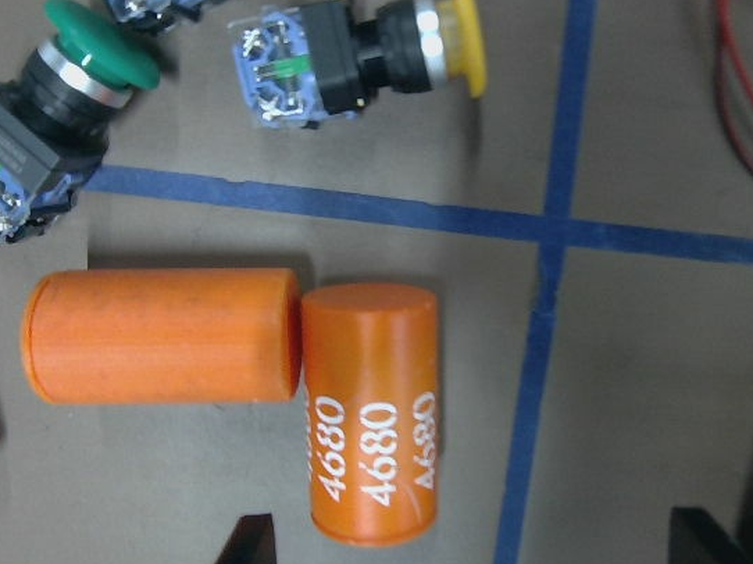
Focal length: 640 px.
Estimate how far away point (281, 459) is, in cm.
26.2
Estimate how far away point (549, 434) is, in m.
0.259
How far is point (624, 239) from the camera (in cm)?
24.4
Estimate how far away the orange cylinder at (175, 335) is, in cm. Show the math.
Actual size ≈ 8.6 cm
Endpoints: (21, 337), (299, 335)
Apparent size = √((299 - 21)² + (337 - 335)²) = 278 px
Distance = focal length · actual size / apparent size = 640 · 8.6 / 278 = 19.8 cm
